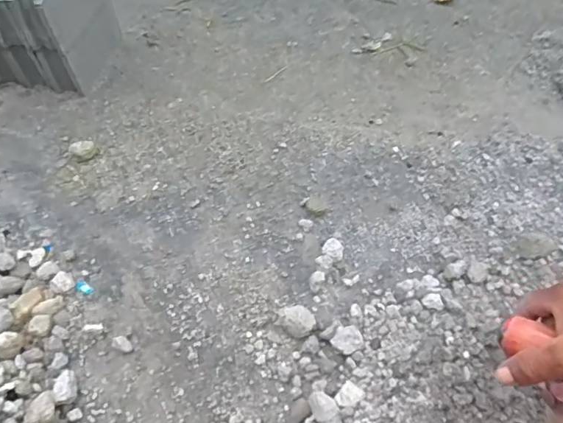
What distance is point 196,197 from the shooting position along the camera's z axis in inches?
64.65

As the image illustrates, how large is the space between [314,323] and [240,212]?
1.528 ft

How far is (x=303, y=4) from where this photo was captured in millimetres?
2270

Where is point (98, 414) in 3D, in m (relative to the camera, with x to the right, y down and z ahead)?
(-0.474, 0.528, 1.259)

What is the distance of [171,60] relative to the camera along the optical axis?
206.3cm

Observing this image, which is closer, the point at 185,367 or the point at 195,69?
the point at 185,367

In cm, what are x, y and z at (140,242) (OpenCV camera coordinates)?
(-45.3, 10.1, 155.6)

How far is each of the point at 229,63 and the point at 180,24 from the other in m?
0.378

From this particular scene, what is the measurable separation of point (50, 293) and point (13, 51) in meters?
0.988

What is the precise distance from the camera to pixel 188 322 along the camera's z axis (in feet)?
4.575

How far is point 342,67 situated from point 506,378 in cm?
179.3

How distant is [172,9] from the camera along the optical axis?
2.287m

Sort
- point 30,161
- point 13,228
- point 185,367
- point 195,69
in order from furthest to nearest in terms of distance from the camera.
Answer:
1. point 195,69
2. point 30,161
3. point 13,228
4. point 185,367

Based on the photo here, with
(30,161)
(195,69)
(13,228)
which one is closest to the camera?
(13,228)

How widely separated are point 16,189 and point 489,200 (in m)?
1.608

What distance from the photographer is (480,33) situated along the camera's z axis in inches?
82.98

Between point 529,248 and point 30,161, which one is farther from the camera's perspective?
point 30,161

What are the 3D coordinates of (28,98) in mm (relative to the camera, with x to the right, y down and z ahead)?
(-1021, -457, 1970)

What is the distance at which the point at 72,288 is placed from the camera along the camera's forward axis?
1.454 m

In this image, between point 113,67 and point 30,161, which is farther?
point 113,67

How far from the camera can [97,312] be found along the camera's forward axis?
1.422m

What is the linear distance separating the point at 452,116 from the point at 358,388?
111.0 cm

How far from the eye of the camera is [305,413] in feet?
4.008
